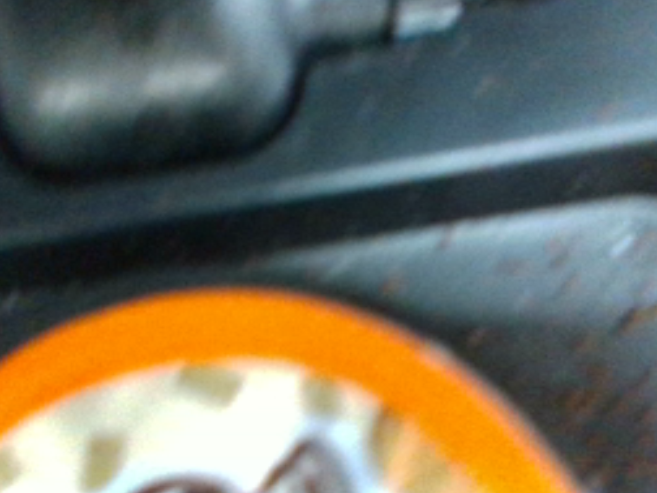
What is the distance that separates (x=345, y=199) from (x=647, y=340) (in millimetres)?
26

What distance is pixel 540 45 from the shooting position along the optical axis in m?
0.060

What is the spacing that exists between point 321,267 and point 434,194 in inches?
0.45

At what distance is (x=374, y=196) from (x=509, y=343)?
0.016m

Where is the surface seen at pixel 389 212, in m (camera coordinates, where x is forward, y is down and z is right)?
(0.063, -0.003, 0.005)

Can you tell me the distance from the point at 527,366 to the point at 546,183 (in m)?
0.014

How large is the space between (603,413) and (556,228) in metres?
0.015

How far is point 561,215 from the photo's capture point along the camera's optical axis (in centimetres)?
6.6

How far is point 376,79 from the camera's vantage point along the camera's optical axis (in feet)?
0.197

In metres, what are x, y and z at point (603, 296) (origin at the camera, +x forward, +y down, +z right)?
(0.064, 0.004, 0.022)

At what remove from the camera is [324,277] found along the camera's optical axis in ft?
0.216

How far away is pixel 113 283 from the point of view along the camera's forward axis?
66 mm

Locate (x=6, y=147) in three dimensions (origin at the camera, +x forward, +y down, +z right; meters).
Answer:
(0.060, -0.007, -0.024)

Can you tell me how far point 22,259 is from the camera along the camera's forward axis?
6.1 centimetres

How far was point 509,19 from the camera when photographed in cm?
6.1

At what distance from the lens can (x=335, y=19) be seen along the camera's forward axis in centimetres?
6.0

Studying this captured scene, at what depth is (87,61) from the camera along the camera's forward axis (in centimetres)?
5.6
